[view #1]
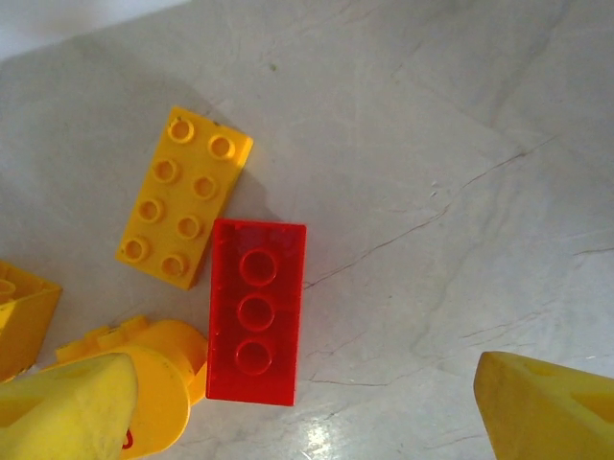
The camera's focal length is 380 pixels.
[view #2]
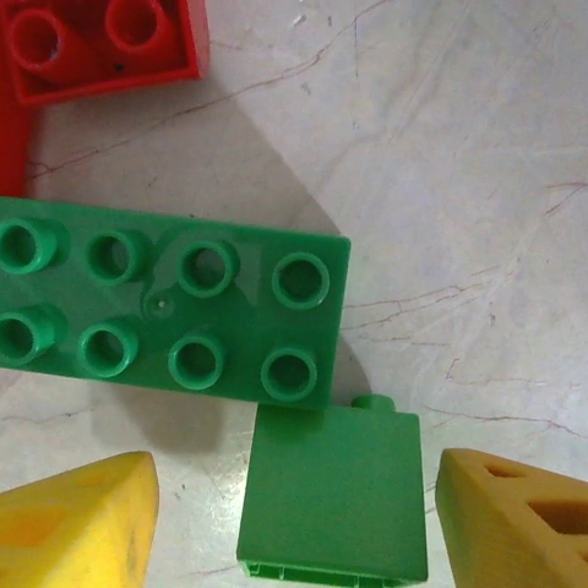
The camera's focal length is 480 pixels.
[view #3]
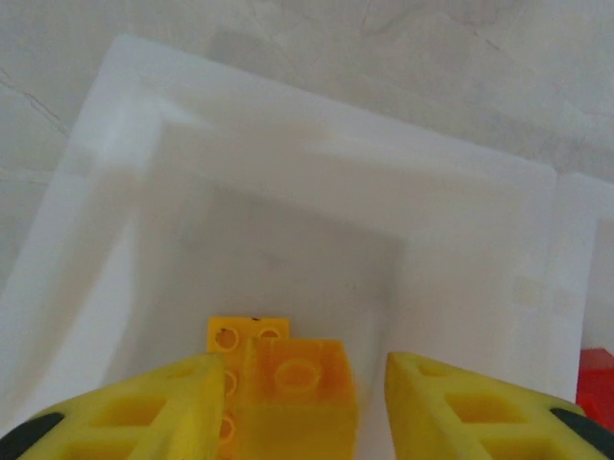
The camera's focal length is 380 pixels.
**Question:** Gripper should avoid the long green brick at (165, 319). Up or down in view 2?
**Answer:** down

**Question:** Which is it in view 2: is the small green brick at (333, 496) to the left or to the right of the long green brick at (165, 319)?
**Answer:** right

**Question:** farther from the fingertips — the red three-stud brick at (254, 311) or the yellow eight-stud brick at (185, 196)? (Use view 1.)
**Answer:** the yellow eight-stud brick

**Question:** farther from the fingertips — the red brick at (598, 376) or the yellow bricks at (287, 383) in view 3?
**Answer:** the red brick

